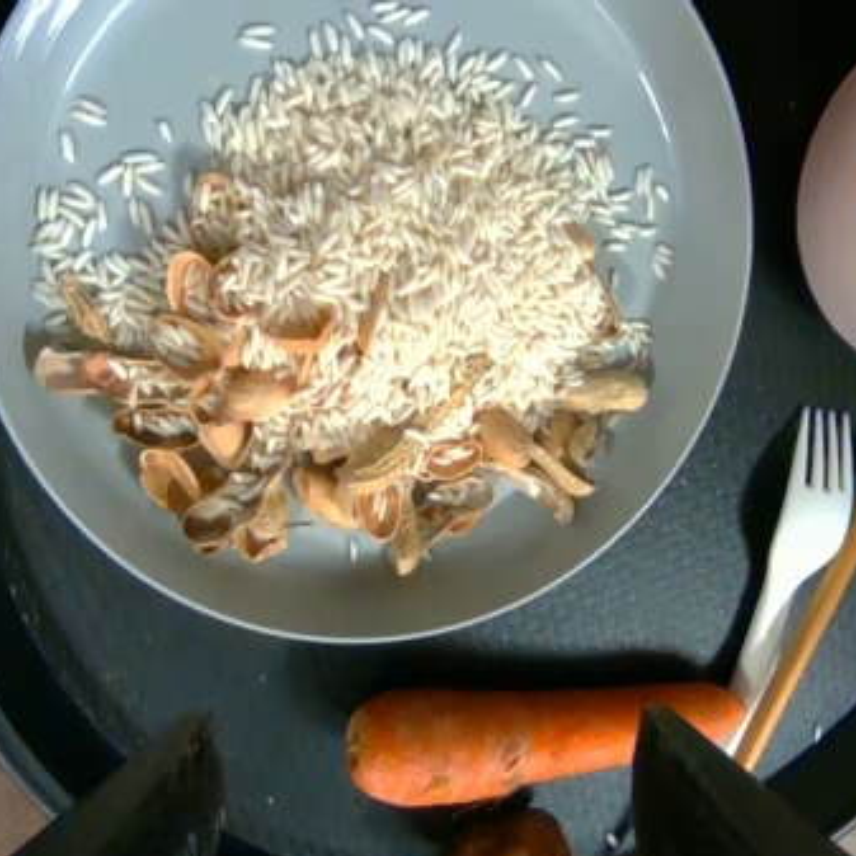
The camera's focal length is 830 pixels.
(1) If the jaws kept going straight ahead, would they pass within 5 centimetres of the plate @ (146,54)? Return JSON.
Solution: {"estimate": false}
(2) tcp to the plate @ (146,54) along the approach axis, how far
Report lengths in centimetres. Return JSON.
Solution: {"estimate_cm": 12.8}
